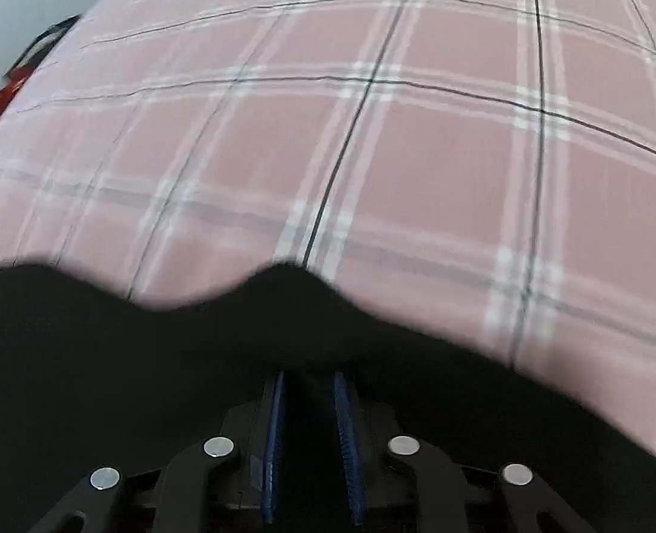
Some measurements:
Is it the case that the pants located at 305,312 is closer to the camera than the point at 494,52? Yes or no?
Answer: Yes
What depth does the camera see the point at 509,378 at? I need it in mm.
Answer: 90 mm
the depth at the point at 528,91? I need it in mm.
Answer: 123 mm
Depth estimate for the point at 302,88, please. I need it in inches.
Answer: 6.0 in
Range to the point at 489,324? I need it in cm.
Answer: 10.1 cm
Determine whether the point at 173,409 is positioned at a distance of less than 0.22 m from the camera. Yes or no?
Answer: Yes
